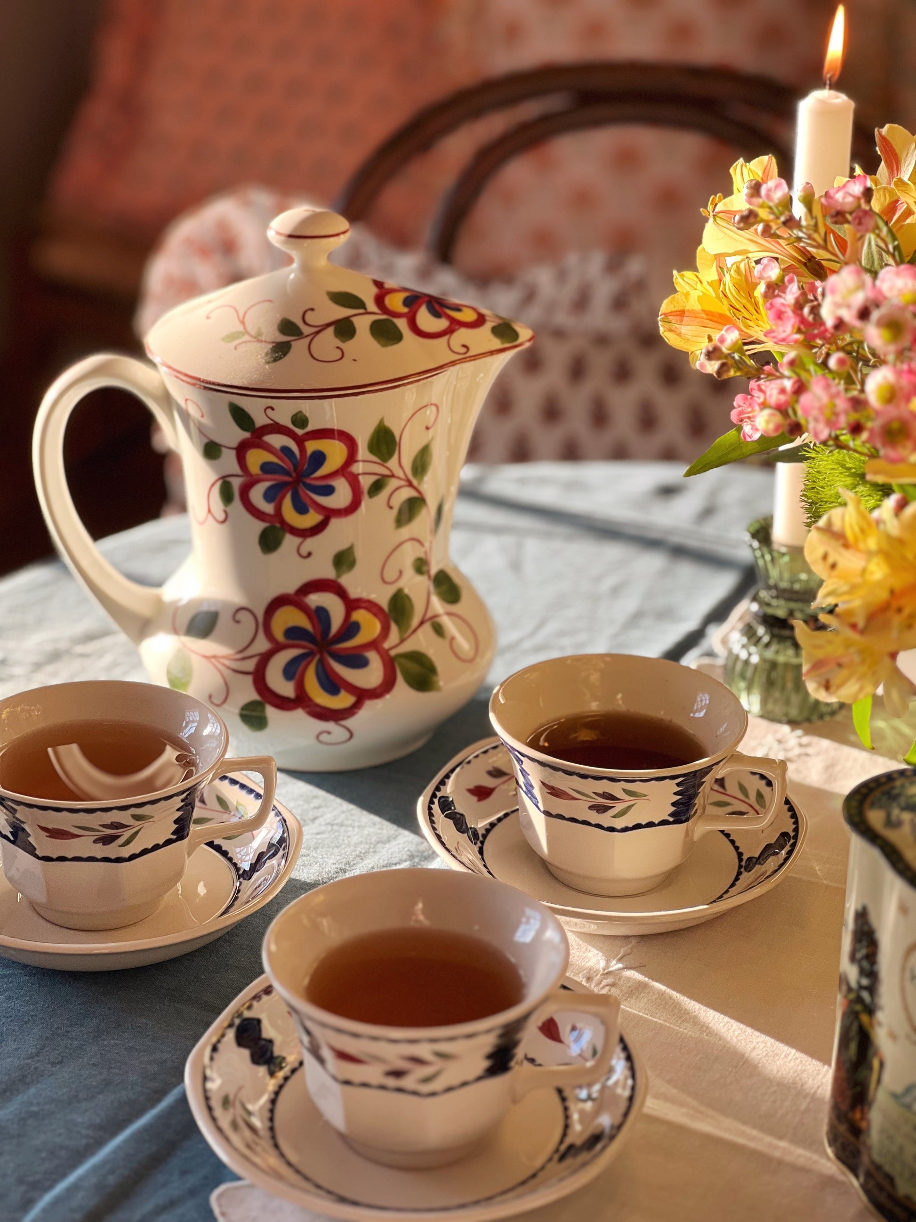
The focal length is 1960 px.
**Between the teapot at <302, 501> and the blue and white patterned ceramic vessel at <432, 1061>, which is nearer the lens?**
The blue and white patterned ceramic vessel.

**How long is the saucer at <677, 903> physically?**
140 mm.

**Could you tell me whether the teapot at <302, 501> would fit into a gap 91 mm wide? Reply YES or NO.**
NO.

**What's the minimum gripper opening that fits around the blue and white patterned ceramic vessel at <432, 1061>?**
92 mm.

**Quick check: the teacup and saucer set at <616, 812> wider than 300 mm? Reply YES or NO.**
NO.

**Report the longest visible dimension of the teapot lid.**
149 mm.

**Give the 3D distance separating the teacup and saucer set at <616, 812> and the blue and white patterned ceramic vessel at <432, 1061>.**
154 mm.

